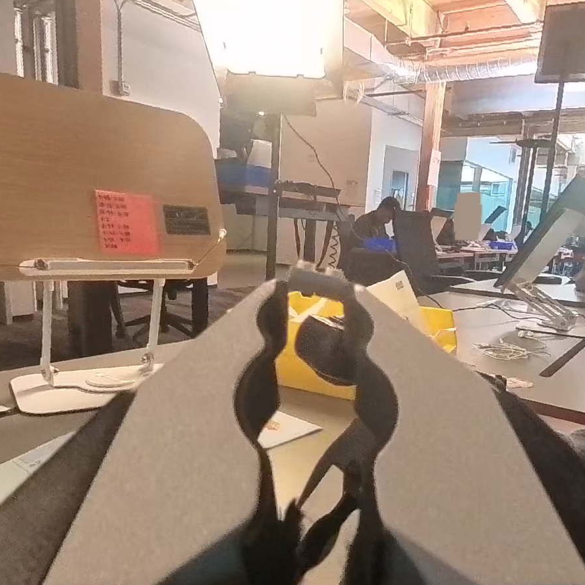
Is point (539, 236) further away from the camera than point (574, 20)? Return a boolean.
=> false
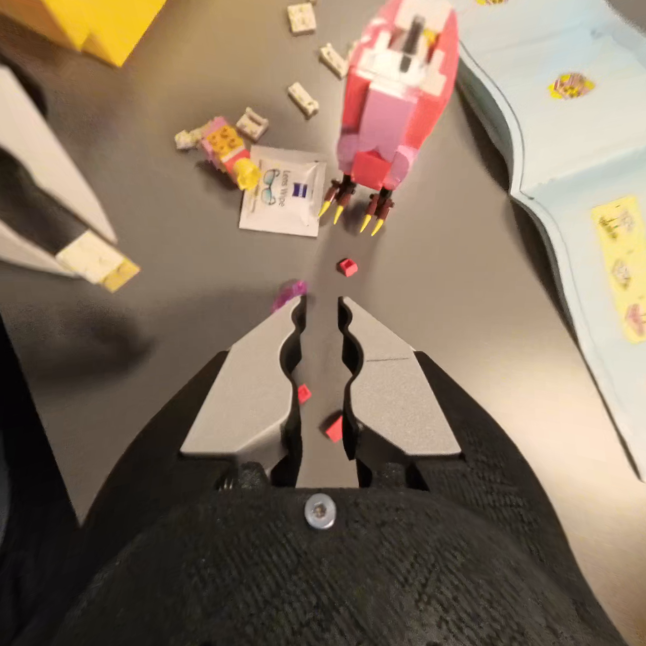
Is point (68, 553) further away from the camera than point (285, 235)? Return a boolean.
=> true
